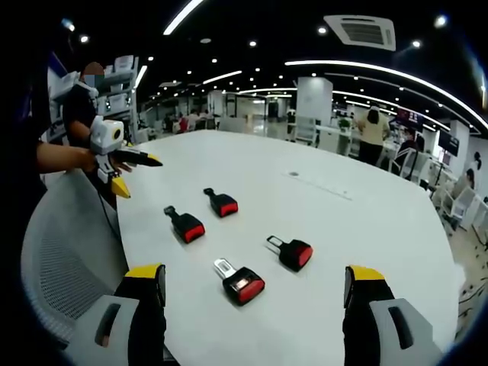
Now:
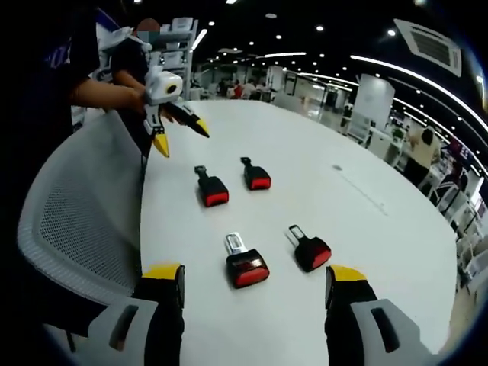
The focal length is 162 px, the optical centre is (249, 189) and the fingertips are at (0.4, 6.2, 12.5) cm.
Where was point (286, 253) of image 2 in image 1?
[272, 261]
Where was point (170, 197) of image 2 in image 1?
[150, 243]
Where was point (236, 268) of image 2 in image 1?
[234, 287]
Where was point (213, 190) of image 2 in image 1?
[188, 226]
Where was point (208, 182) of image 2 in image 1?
[181, 220]
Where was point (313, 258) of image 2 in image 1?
[297, 258]
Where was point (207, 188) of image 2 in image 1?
[182, 226]
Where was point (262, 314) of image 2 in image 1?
[273, 320]
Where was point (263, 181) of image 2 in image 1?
[230, 206]
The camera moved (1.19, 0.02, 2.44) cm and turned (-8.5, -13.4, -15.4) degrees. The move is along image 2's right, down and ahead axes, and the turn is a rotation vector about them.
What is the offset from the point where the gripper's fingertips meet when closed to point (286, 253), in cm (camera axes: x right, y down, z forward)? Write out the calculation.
Same point in image 1: (272, 261)
Lens distortion: small
Corrected for the turn = (272, 261) rotated by (8.5, 13.4, 15.4) degrees = (293, 245)
Parallax in y = 245 - 253 = -8 px, too small to triangulate
Depth ≈ 25.0 cm
Right of the camera ≈ 6.2 cm
Down from the camera ≈ 10.7 cm
From the fingertips = (right, down, depth) - fingertips = (6.2, 10.7, 25.0) - (0.4, 6.2, 12.5) = (5.8, 4.5, 12.5) cm
Is that point where the fingertips would close? no
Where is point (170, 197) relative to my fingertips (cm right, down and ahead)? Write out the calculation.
Same point in image 1: (150, 243)
Lens distortion: too large to triangulate
Depth ≈ 31.9 cm
Right of the camera ≈ -16.9 cm
Down from the camera ≈ 1.9 cm
From the fingertips = (right, down, depth) - fingertips = (-16.9, 1.9, 31.9) - (0.4, 6.2, 12.5) = (-17.3, -4.3, 19.4) cm
Is that point where the fingertips would close? no
